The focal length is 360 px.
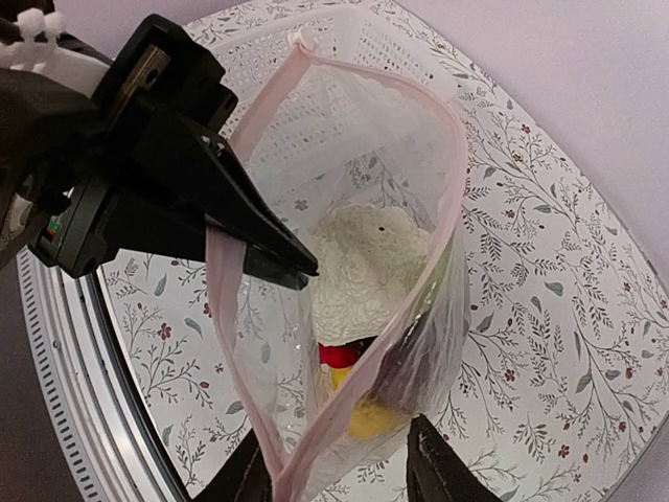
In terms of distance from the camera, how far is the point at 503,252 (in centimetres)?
42.1

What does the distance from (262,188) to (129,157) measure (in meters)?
0.35

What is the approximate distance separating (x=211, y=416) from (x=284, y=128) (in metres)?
0.38

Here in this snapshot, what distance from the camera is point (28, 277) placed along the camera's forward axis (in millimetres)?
394

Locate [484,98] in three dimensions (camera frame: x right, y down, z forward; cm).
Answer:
(25.4, -25.6, 53.6)

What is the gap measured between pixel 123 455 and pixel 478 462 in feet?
1.31

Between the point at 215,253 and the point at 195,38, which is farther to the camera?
the point at 195,38

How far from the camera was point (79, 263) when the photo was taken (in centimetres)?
10.4

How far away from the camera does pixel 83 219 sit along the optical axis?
0.325 ft

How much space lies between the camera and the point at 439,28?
0.61 meters

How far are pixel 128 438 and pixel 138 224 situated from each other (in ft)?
1.18

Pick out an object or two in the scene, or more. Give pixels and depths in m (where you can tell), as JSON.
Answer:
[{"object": "zip-top bag", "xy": [397, 157]}, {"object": "cauliflower", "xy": [366, 263], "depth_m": 0.233}, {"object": "zipper", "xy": [459, 178]}]

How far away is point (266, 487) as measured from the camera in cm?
7.9

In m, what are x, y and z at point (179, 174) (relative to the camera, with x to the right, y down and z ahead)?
(-0.049, -0.024, 0.103)

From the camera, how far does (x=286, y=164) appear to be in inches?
18.05

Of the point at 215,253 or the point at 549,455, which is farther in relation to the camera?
the point at 549,455

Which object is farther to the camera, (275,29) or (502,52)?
(502,52)

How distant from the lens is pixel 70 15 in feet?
1.59
